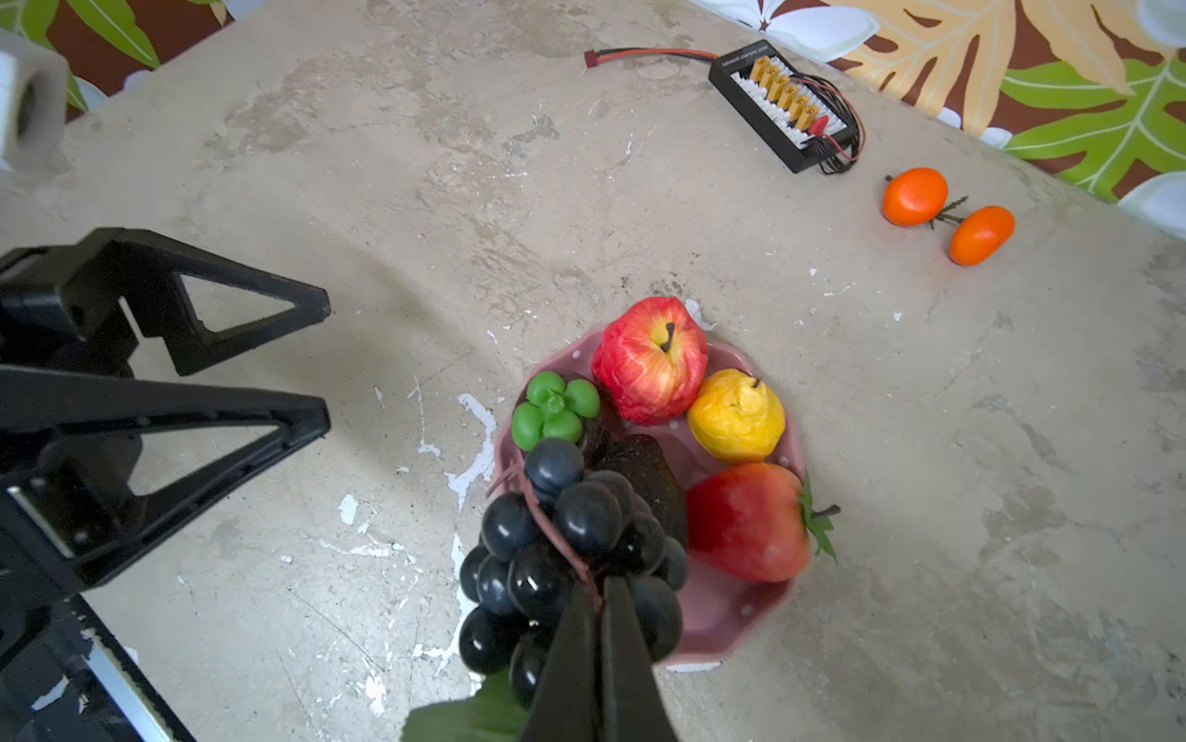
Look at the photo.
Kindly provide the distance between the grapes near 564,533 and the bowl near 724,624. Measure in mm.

The distance is about 188 millimeters.

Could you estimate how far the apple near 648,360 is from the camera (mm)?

It's roughly 226 millimeters from the lens.

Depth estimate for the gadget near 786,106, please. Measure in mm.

I'd estimate 391 millimeters.

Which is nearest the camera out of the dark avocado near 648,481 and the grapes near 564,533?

The grapes is nearer.

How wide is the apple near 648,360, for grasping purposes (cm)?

Something like 6.3 centimeters.

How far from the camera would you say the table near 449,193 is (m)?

That's 0.364 meters.

